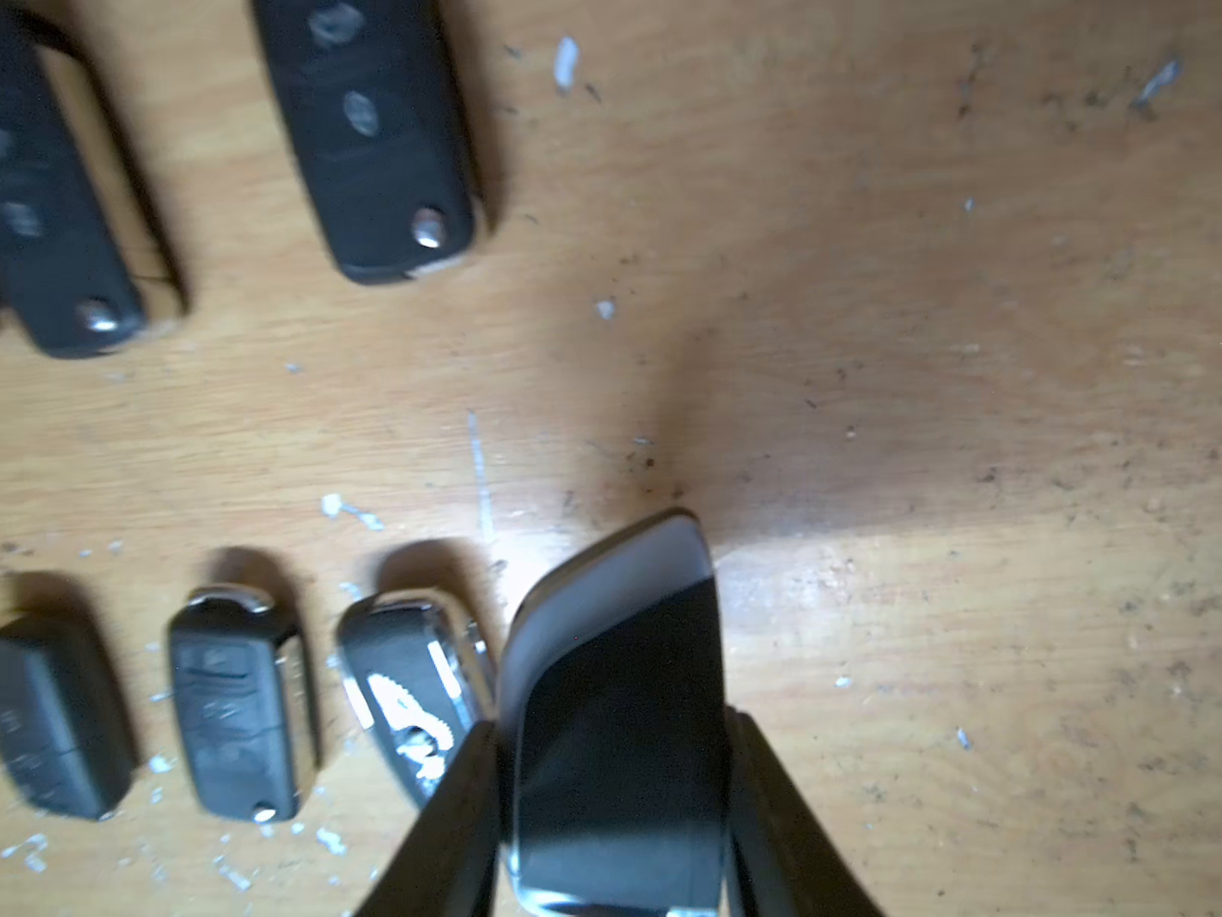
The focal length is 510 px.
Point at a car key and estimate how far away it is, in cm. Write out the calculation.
Location: (237, 651)
Endpoints: (229, 584), (254, 821)
Apparent span = √((254 - 229)² + (821 - 584)²) = 238 px
Real span ≈ 6.6 cm
Distance from the camera = focal length × real span / apparent span = 510 × 6.6 / 238 = 14.1 cm
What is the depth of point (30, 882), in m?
0.19
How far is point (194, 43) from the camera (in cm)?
10.8
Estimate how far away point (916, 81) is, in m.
0.10
